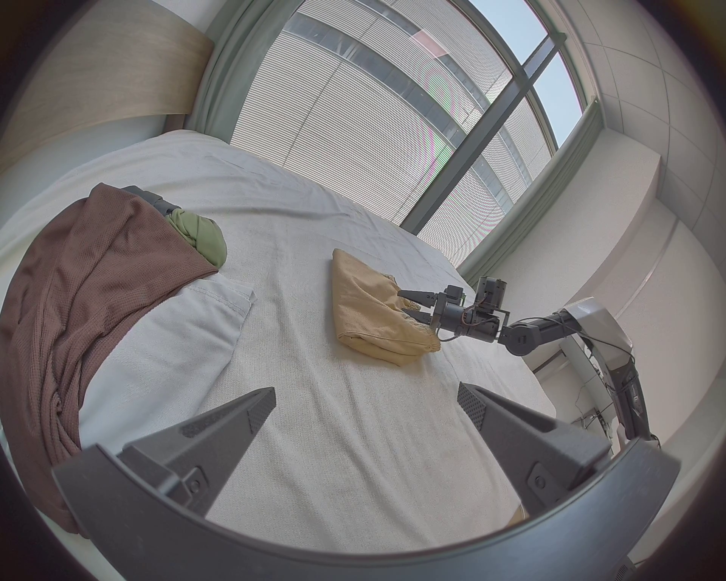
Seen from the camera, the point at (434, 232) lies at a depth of 151.4 centimeters.
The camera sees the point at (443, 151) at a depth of 114.1 centimeters.
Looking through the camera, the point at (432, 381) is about 36.3 centimeters away.
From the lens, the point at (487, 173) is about 121.5 centimeters away.
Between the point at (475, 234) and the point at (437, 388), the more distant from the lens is the point at (475, 234).
